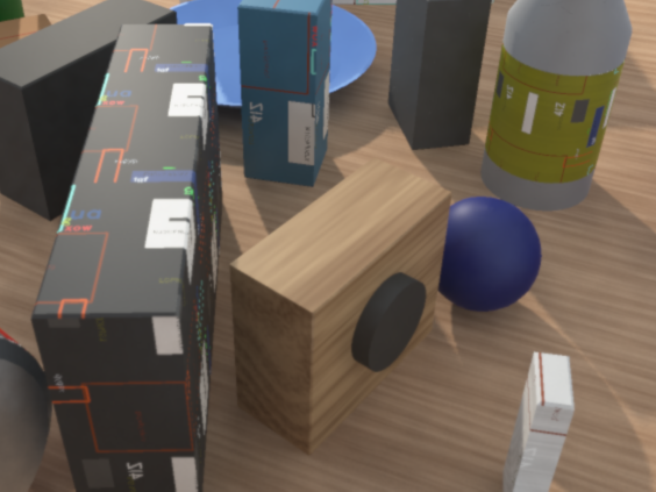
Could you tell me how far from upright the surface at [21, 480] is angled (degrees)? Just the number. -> 0
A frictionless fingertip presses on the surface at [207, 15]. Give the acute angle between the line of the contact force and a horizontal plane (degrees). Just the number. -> 57
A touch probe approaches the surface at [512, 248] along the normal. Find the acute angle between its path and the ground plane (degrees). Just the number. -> 43
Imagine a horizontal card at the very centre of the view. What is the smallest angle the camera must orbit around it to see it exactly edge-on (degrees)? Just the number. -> 40
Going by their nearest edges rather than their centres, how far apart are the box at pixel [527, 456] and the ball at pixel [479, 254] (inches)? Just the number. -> 2.3
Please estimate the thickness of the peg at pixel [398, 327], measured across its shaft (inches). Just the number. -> 1.3
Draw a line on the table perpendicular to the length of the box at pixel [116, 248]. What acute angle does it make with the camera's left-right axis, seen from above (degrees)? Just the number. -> 5
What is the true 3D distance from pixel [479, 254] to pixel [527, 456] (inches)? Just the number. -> 3.3
